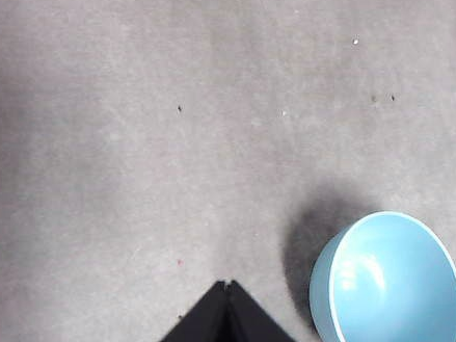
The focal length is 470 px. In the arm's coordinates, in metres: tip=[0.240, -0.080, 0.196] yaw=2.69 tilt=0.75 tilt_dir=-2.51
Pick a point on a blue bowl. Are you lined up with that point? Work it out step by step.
Blue bowl: pixel (390, 297)
Going straight down, the gripper lands at: (103, 330)
Error right in the picture ≈ 0.221 m
Error up in the picture ≈ 0.026 m
Picture right, in the arm's axes = (cos(yaw), sin(yaw)) = (cos(2.69), sin(2.69)) = (-0.900, 0.436)
Picture up, in the arm's axes = (-sin(yaw), cos(yaw)) = (-0.436, -0.900)
Move = error right × picture right + error up × picture up = 0.221 × (-0.900, 0.436) + 0.026 × (-0.436, -0.900) = (-0.210, 0.073) m
Target = tip + move = (0.240, -0.080) + (-0.210, 0.073) = (0.030, -0.007) m
Distance to move = √((-0.210)² + 0.073²) = 0.222 m
Lined up (within 0.02 m)? 0.222 ≥ 0.02, so no
